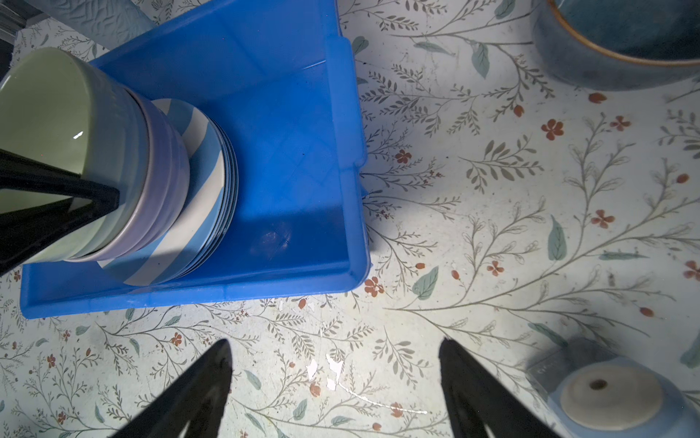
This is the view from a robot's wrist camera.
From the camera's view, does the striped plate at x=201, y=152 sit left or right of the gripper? Left
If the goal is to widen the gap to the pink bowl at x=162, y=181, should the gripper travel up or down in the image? Down
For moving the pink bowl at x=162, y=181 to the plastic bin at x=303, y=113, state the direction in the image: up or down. Up
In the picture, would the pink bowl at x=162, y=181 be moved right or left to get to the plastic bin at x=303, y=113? Right
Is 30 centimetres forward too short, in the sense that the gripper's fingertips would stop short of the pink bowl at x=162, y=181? Nope
